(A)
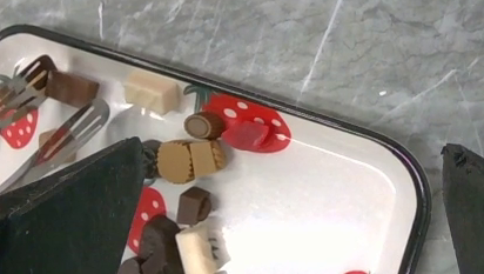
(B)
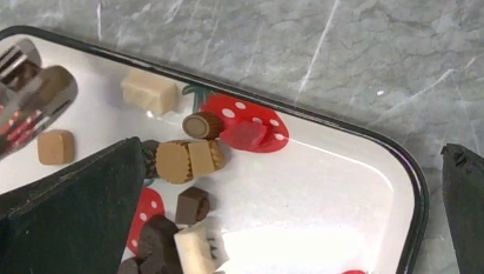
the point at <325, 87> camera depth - 33.1 cm
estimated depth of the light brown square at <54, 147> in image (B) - 40.7 cm
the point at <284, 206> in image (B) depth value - 34.8 cm
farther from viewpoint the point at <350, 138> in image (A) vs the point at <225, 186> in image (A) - the point at <225, 186> in image (A)
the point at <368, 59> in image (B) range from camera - 31.7 cm
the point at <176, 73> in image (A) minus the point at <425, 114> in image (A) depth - 4.9 cm
